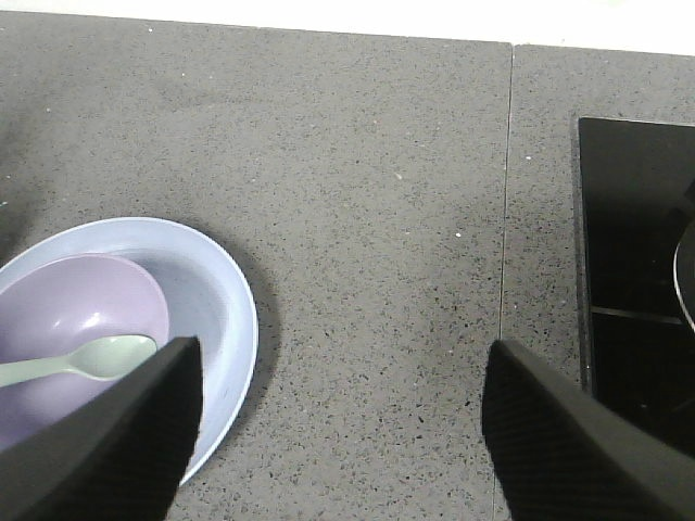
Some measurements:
(1) What forward advance puts the fingertips level with the spoon?
Solution: 22.4 cm
(2) The spoon, left of the hand or right of it?
Solution: left
(3) Which way must you shift to be aligned with the bowl at (78,299): left or right?
Solution: left
